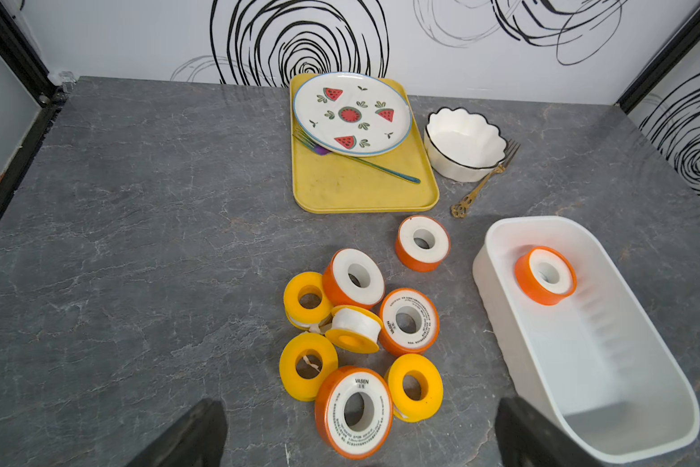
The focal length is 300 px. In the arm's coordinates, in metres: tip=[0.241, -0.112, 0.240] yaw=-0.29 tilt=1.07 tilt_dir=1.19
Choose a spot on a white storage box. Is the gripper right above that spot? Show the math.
White storage box: pixel (593, 364)
Where the gripper would land: (317, 440)
Offset right in the picture ≈ 0.330 m
Offset up in the picture ≈ 0.076 m
Picture right, in the arm's axes = (cos(yaw), sin(yaw)) = (cos(-0.29), sin(-0.29)) = (0.958, -0.286)
Picture up, in the arm's axes = (-sin(yaw), cos(yaw)) = (0.286, 0.958)
Move = offset right · picture right + offset up · picture up = 0.330 · (0.958, -0.286) + 0.076 · (0.286, 0.958) = (0.338, -0.022) m
New position = tip + move = (0.241, -0.112) + (0.338, -0.022) = (0.579, -0.134) m
Distance to move = √(0.338² + (-0.022)²) = 0.339 m
Lined up (within 0.02 m)? 0.339 ≥ 0.02, so no
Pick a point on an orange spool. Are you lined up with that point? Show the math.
Orange spool: pixel (354, 413)
Where the gripper would land: (317, 440)
Offset right in the picture ≈ 0.035 m
Offset up in the picture ≈ 0.022 m
Picture right, in the arm's axes = (cos(yaw), sin(yaw)) = (cos(-0.29), sin(-0.29)) = (0.958, -0.286)
Picture up, in the arm's axes = (-sin(yaw), cos(yaw)) = (0.286, 0.958)
Move = offset right · picture right + offset up · picture up = 0.035 · (0.958, -0.286) + 0.022 · (0.286, 0.958) = (0.040, 0.011) m
New position = tip + move = (0.241, -0.112) + (0.040, 0.011) = (0.281, -0.101) m
Distance to move = √(0.040² + 0.011²) = 0.041 m
Lined up (within 0.02 m)? 0.041 ≥ 0.02, so no
